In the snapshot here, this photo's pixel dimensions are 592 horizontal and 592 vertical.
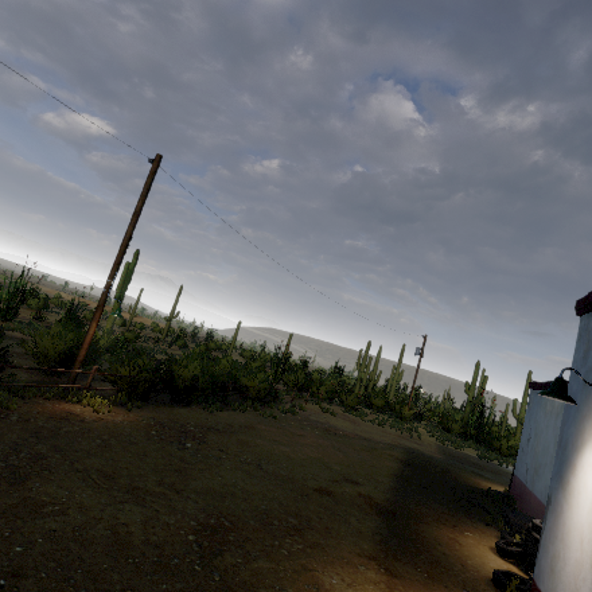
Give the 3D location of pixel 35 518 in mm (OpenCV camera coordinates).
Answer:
(-3315, 2824, 5792)

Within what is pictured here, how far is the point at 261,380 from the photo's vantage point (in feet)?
72.9

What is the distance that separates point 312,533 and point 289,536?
1.85 feet

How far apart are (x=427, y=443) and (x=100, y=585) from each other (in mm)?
27600

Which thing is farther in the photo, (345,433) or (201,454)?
(345,433)

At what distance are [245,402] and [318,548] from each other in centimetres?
1359

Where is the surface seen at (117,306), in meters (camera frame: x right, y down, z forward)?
(-14.07, 0.72, 34.56)

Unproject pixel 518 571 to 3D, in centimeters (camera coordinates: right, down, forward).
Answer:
(451, 552, 900)

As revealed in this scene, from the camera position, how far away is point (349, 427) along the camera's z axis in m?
23.9

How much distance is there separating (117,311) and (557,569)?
36.3 ft

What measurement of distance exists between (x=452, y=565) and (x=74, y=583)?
6.49 meters

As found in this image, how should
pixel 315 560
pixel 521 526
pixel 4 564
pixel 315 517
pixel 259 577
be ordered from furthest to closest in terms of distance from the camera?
pixel 521 526 → pixel 315 517 → pixel 315 560 → pixel 259 577 → pixel 4 564

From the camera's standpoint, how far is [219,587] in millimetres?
5503

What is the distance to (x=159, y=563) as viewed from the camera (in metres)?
5.61

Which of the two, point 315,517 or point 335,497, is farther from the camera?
point 335,497

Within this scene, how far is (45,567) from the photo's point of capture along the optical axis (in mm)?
4909

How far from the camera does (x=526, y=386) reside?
56.2m

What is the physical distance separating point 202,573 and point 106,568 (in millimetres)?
1143

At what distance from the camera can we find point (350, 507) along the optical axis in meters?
9.72

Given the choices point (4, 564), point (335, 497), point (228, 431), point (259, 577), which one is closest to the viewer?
point (4, 564)

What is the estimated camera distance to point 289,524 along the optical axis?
7.79 m

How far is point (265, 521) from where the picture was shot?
7.64 metres
